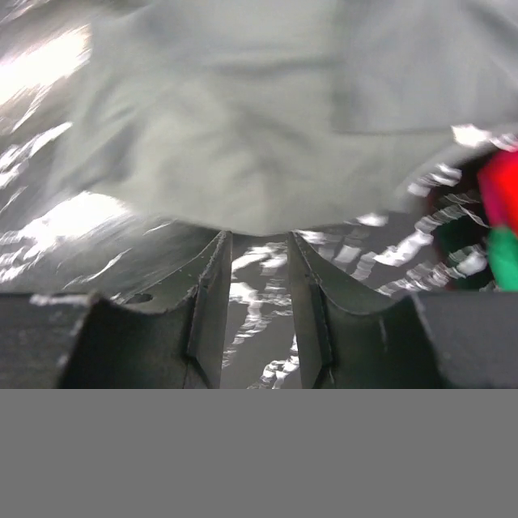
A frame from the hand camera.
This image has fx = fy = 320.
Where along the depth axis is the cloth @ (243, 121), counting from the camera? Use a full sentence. The cloth @ (243, 121) is at a depth of 250 millimeters.
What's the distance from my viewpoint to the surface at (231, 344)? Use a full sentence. The range from the camera to the surface at (231, 344) is 283 millimeters.
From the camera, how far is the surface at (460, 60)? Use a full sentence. The distance from the camera to the surface at (460, 60) is 276 millimeters.
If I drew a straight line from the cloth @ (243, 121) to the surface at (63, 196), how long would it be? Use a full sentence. Going straight from the cloth @ (243, 121) to the surface at (63, 196) covers 147 millimeters.
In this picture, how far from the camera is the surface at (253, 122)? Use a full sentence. The surface at (253, 122) appears at a camera distance of 252 millimeters.
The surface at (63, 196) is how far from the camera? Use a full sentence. The distance from the camera to the surface at (63, 196) is 235 millimeters.
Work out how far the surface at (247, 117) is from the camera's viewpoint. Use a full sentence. Along the camera's viewing axis, the surface at (247, 117) is 250 millimeters out.
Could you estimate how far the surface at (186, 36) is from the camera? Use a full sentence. The camera sees the surface at (186, 36) at a depth of 231 millimeters.
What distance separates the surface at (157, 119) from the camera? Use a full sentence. The range from the camera to the surface at (157, 119) is 238 millimeters.
